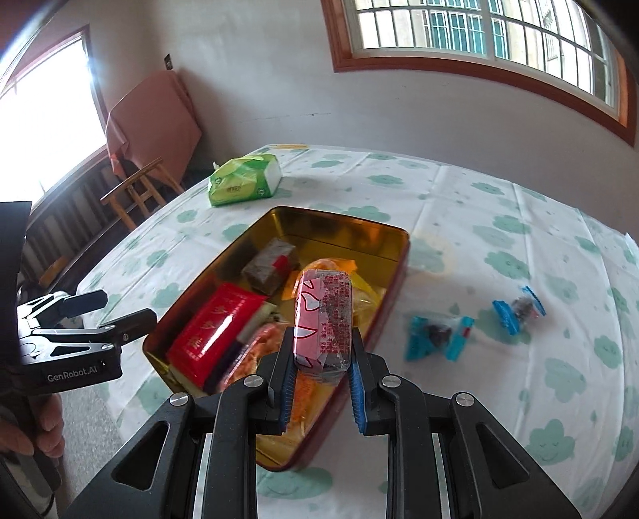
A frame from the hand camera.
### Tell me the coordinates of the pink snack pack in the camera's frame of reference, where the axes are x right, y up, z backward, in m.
(0.001, -0.021, -0.104)

